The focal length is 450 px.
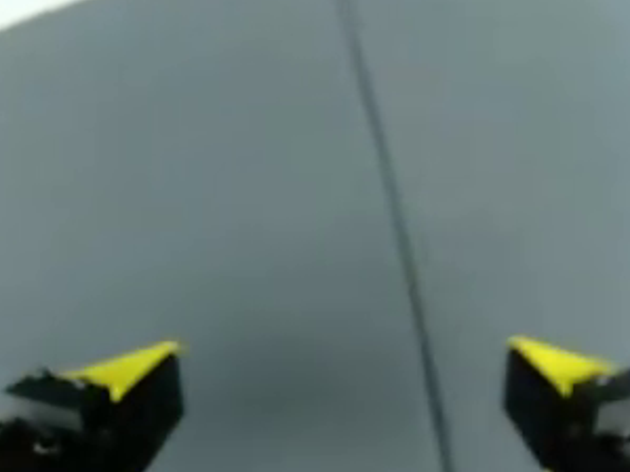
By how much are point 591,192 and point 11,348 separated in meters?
0.37

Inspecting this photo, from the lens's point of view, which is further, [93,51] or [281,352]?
[93,51]

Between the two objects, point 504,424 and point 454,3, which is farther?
point 454,3

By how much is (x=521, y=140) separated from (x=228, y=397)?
0.22 meters

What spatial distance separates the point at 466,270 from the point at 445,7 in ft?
0.57

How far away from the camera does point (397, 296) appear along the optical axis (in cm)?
22.9

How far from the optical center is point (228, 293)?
0.23 meters

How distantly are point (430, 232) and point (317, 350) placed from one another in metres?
0.09

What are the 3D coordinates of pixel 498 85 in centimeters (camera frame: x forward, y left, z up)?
(25.1, -11.4, 9.2)

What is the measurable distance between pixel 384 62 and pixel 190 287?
6.82 inches

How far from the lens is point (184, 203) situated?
242 mm

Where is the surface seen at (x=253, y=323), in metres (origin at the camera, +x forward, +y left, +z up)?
(0.228, 0.032, -0.045)

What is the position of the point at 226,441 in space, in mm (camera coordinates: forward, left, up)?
(216, 47, -109)

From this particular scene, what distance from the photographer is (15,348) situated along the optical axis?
0.742 ft

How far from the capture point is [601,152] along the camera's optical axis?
0.790 feet

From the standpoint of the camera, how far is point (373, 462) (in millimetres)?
212

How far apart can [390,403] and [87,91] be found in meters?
0.26

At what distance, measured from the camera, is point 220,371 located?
224 millimetres

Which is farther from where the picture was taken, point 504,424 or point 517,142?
point 517,142

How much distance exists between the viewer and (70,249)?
238 millimetres

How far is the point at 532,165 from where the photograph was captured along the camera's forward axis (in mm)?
241
